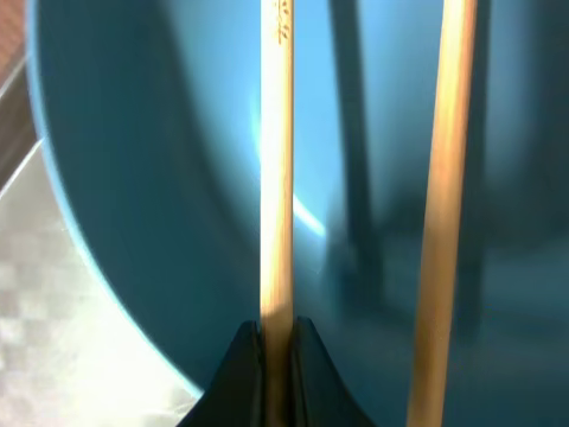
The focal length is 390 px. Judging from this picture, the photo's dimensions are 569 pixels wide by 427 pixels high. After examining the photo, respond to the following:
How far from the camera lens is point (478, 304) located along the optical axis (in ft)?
0.42

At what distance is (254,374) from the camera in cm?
6.9

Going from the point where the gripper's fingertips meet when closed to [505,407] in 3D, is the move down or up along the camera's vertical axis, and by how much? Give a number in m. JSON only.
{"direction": "down", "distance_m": 0.021}

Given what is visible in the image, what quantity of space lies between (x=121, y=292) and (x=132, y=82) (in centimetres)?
5.7

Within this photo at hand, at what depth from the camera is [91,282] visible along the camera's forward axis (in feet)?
0.48

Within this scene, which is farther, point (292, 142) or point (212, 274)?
point (212, 274)

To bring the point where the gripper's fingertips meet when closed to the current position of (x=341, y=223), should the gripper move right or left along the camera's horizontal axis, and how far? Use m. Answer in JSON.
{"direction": "right", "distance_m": 0.024}

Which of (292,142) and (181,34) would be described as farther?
(181,34)

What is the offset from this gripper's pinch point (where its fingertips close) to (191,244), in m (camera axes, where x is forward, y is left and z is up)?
(0.022, 0.024, 0.025)

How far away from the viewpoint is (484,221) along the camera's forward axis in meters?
0.13

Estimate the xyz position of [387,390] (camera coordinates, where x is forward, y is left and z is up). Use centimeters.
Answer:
(11.5, -3.0, -5.2)

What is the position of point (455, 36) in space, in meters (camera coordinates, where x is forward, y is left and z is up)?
(0.102, -0.045, 0.046)

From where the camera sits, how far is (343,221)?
13.1cm

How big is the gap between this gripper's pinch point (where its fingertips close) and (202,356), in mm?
19

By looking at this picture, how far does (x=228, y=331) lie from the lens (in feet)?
0.37

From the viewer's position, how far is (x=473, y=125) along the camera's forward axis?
121mm

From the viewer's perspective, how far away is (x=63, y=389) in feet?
0.52

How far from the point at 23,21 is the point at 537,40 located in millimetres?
170

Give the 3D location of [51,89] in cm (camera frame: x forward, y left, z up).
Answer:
(8.7, 5.5, 2.9)

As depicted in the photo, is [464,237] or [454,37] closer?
[454,37]

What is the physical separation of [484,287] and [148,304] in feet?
0.34

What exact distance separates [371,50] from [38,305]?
0.16m

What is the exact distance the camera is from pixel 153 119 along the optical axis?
0.364 feet

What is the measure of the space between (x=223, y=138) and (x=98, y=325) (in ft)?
0.30

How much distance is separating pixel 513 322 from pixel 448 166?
2.34 inches
